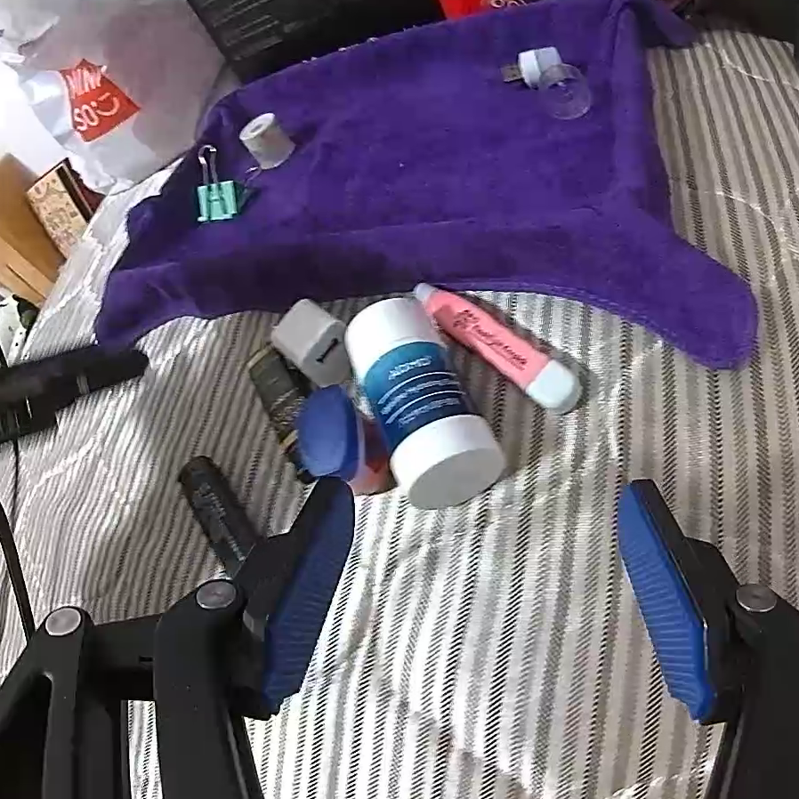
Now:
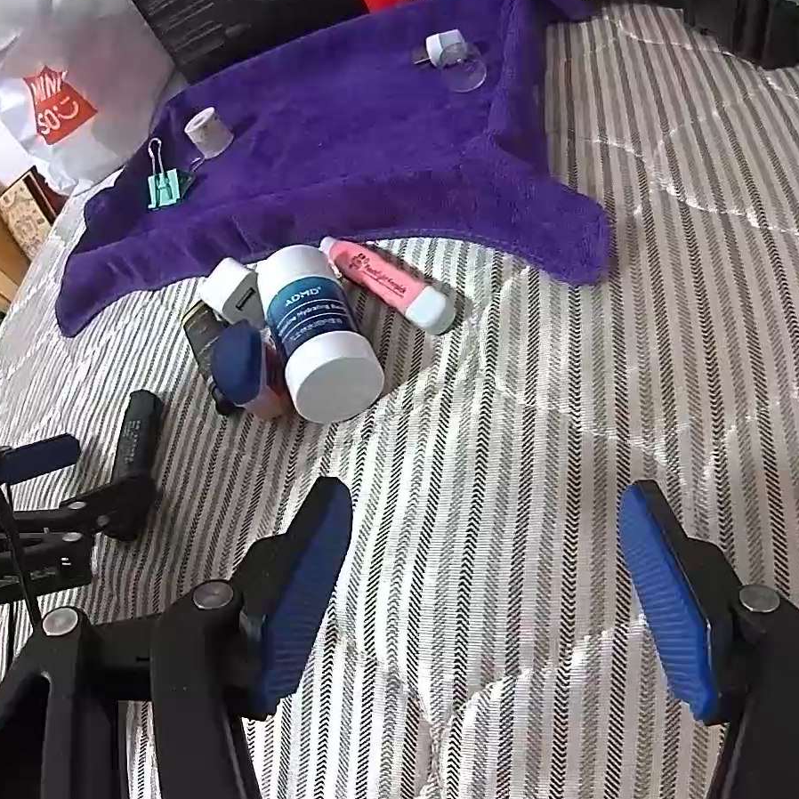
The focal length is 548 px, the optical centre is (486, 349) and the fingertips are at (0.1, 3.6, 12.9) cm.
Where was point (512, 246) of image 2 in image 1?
[641, 317]
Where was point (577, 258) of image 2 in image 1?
[719, 339]
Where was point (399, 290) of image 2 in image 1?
[518, 361]
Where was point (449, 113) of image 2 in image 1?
[553, 145]
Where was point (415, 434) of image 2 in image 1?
[539, 529]
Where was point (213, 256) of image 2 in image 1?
[285, 293]
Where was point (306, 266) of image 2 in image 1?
[410, 327]
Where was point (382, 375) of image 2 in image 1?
[501, 459]
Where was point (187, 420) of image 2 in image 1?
[257, 481]
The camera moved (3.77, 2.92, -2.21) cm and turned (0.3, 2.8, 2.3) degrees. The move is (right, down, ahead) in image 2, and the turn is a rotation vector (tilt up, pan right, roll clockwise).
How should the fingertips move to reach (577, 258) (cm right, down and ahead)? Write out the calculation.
In image 1: (719, 339)
Lens distortion: too large to triangulate
Depth ≈ 20.2 cm
Right of the camera = (x - centre x) * depth / focal length = (577 - 486) * 20.2 / 548 = 3.4 cm
Down from the camera = (y - centre y) * depth / focal length = (258 - 349) * 20.2 / 548 = -3.4 cm
Offset = (right, down, depth) - fingertips = (3.4, -3.4, 20.2) - (0.1, 3.6, 12.9) = (3.3, -7.0, 7.3) cm
Would the fingertips close on that exact spot? no
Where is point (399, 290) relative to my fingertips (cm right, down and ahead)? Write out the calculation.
In image 1: (518, 361)
Lens distortion: small
Without the rotation = (518, 361) rotated by (-0.3, -2.8, -2.3) degrees = (492, 363)
Shift in x = 492 - 399 = 93 px
Pixels from centre = 492 - 486 = 6 px
Depth = (focal length * move right - pixels from centre * move ahead) / shift = (548 * 3.77 - 6 * (-2.21)) / 93 = (2065.96 - (-13.26)) / 93 = 2079.22 / 93 = 22.4 cm
Right of the camera = (x - centre x) * depth / focal length = (399 - 486) * 22.4 / 548 = -3.6 cm
Down from the camera = (y - centre y) * depth / focal length = (290 - 349) * 22.4 / 548 = -2.4 cm
Offset = (right, down, depth) - fingertips = (-3.6, -2.4, 22.4) - (0.1, 3.6, 12.9) = (-3.7, -6.0, 9.5) cm
Would the fingertips close on that exact spot? no
